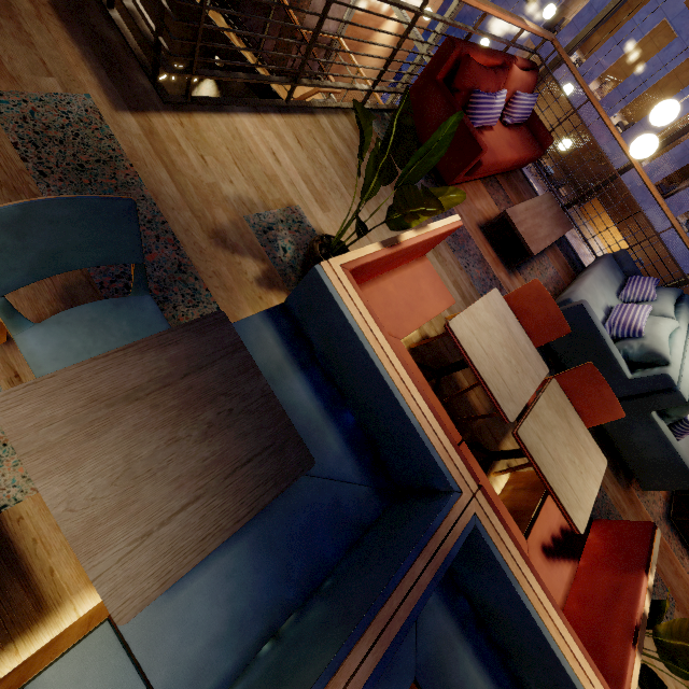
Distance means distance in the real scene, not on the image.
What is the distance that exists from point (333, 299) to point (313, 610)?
3.84ft

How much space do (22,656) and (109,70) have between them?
305cm

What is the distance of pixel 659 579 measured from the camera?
3.43m

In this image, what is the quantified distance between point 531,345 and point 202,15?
2.80 m

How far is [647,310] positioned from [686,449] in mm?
1565

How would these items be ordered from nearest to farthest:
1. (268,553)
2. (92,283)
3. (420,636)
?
(268,553) < (420,636) < (92,283)

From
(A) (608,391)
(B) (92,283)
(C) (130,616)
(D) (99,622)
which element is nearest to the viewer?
(C) (130,616)

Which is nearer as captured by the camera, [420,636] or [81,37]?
[420,636]

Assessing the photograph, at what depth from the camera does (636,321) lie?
350 centimetres

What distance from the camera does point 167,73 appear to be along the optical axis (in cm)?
218

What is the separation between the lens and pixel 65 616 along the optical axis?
1.30 metres

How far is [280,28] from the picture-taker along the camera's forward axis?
683cm

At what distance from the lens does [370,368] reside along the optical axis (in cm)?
148

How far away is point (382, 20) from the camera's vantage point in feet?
26.4

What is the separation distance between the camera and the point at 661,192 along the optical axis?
62.8 feet

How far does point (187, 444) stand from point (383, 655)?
892 mm

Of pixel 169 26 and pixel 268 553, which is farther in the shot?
pixel 169 26

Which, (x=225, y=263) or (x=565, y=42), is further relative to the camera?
(x=565, y=42)

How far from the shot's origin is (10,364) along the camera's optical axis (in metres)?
1.47

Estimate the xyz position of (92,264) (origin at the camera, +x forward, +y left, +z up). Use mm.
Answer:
(1190, 872, 277)

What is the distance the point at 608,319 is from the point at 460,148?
7.94 ft

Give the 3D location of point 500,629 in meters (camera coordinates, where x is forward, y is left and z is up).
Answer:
(1.60, -0.72, -1.32)

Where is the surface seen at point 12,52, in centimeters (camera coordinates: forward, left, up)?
(193, 187, 164)
